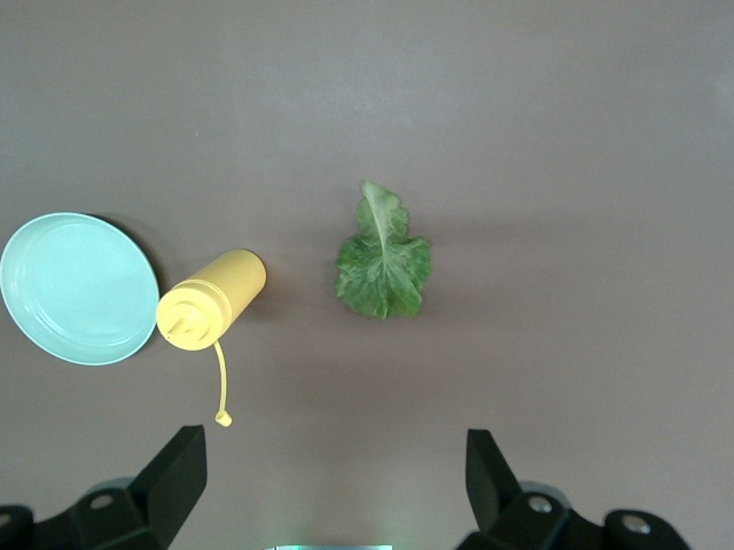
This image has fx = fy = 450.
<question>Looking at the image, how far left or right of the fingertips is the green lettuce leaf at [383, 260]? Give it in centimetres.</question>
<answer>Just about 3.1 cm right.</answer>
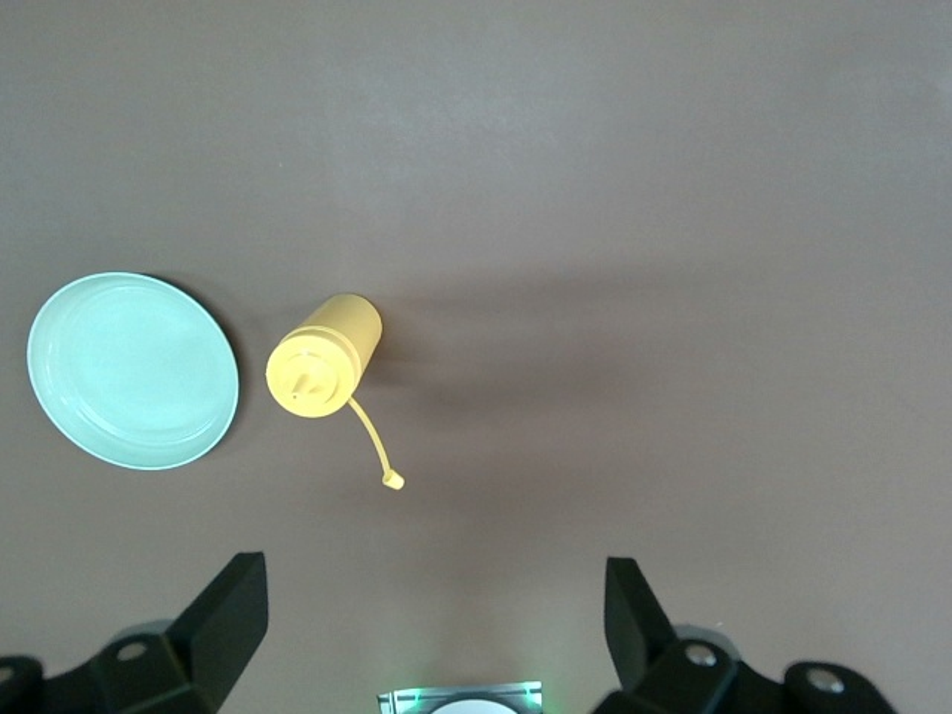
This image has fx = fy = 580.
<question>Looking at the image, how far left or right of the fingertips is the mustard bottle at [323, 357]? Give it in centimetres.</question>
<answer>Just about 9.5 cm left.</answer>
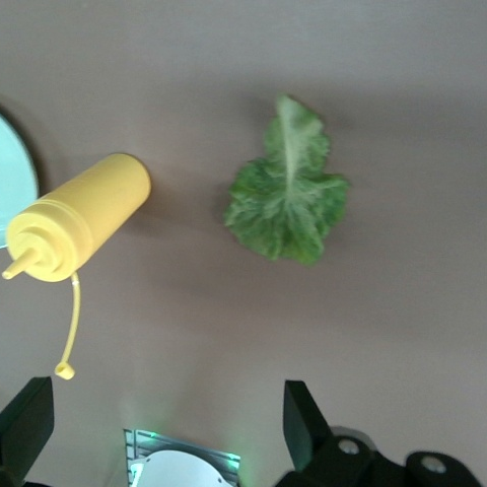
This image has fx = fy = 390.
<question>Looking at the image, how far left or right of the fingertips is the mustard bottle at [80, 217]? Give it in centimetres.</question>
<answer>Just about 8.0 cm left.</answer>
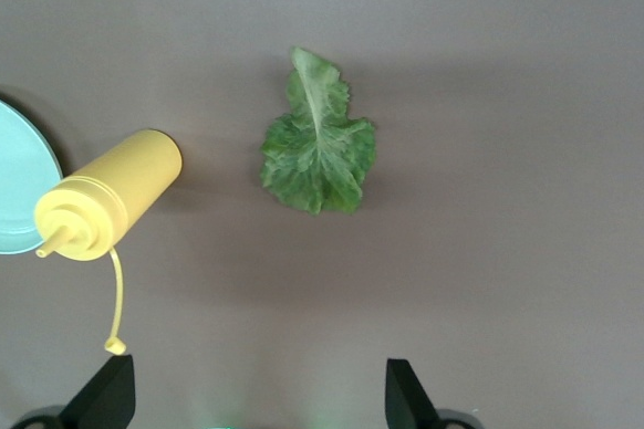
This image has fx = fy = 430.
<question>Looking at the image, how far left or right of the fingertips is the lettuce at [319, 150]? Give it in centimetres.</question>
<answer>Just about 4.0 cm right.</answer>
